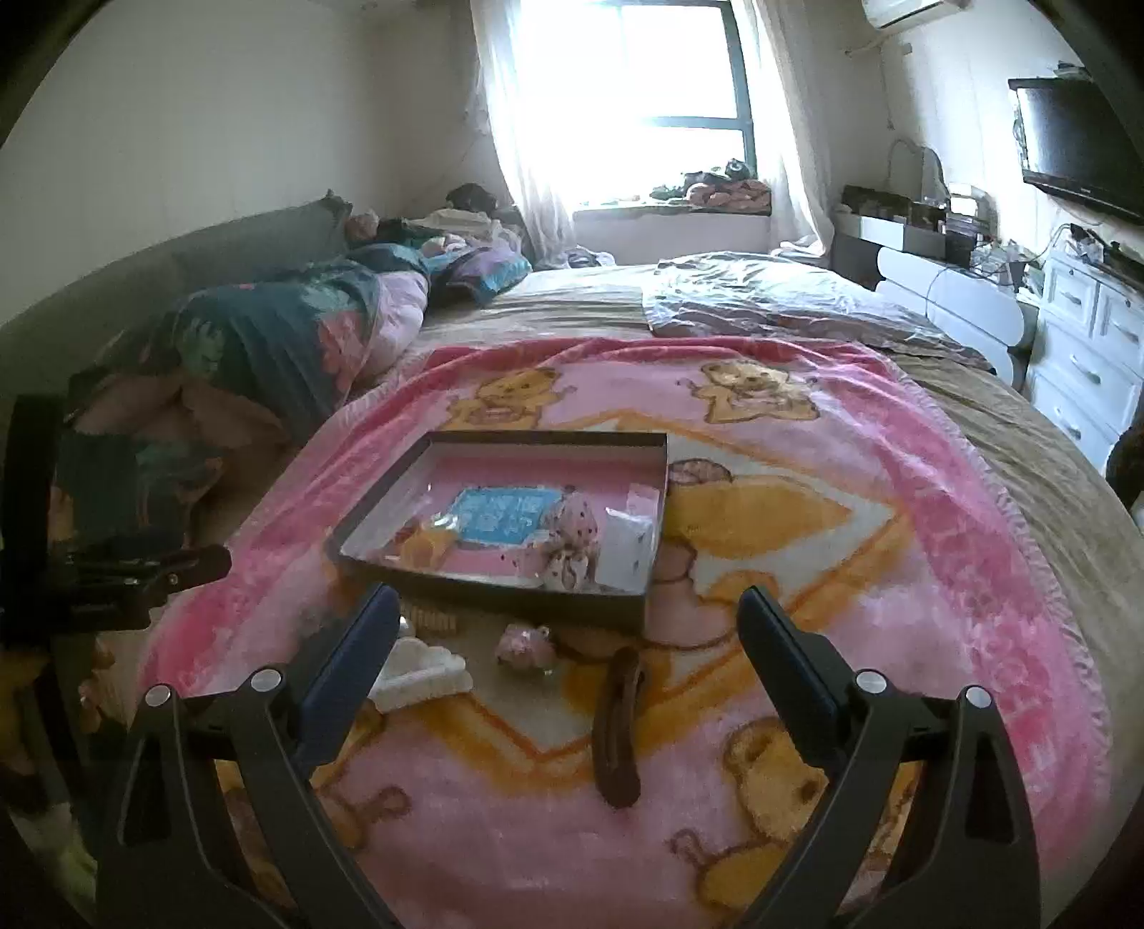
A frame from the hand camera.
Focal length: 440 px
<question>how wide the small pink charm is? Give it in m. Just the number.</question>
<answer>0.040</answer>
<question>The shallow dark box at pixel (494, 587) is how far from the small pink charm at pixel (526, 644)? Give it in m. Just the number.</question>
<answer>0.054</answer>
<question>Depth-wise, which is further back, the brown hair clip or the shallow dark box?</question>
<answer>shallow dark box</answer>
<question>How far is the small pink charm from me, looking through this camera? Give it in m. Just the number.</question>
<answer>0.276</answer>
